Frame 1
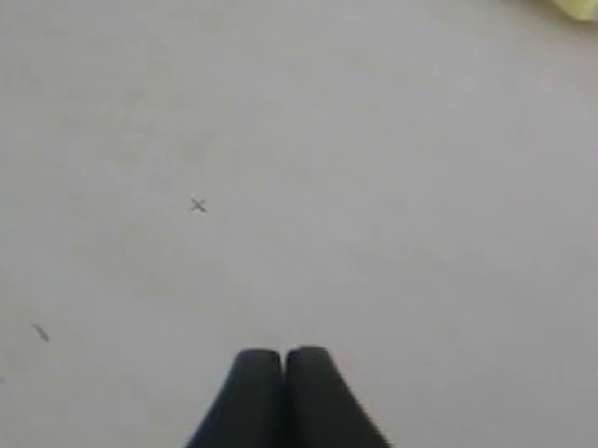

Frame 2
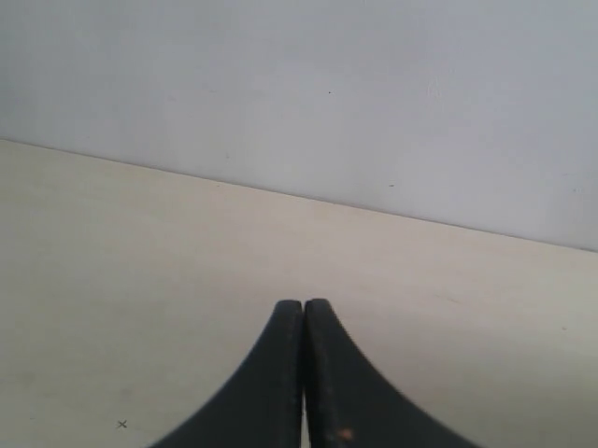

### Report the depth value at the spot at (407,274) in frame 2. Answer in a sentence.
It's about 55 centimeters away.

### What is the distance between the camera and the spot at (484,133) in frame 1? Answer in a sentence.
The depth is 40 centimeters.

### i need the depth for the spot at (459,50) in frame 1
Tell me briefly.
Close to 40 centimeters.

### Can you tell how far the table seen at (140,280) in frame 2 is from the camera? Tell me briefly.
Depth: 54 centimeters.

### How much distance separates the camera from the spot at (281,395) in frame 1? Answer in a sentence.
Its depth is about 10 centimeters.

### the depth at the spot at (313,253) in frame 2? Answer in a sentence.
The camera is 58 centimeters from the spot at (313,253) in frame 2.

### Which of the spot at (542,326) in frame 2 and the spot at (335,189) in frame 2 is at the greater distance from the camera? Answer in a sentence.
I'd go with the spot at (335,189) in frame 2.

